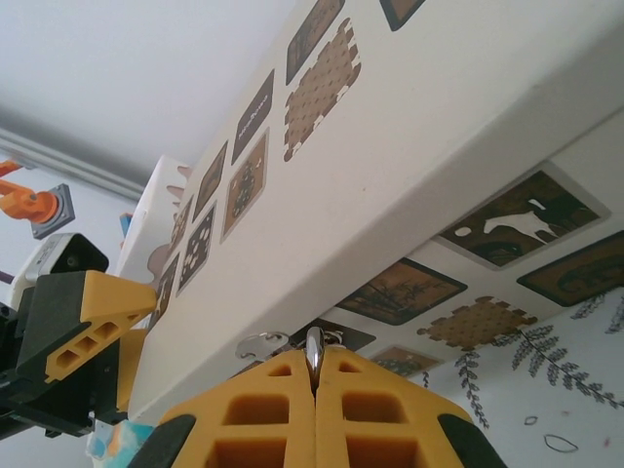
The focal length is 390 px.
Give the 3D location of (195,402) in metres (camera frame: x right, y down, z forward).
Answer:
(-0.021, 0.031, 0.069)

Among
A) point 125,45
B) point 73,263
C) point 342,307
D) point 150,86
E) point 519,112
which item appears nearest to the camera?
point 519,112

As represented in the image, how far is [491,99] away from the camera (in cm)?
6.2

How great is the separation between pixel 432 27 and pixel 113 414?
0.272 m

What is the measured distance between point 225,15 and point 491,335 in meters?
0.542

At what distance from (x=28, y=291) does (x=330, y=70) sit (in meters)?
0.222

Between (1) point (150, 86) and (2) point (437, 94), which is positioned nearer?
(2) point (437, 94)

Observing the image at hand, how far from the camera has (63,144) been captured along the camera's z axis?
77.9cm

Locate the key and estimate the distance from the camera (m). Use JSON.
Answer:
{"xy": [312, 354], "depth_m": 0.088}

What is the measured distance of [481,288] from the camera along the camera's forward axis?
106 millimetres

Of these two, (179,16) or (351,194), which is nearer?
(351,194)

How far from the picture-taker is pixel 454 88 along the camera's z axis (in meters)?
0.070

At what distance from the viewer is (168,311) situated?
19.3cm

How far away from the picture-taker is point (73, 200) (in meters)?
0.767

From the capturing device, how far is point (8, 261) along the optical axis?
66.8cm

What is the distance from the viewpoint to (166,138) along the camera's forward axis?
748 millimetres

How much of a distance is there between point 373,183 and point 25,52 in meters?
0.753

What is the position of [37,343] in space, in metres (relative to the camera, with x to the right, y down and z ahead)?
(-0.138, 0.056, 0.191)
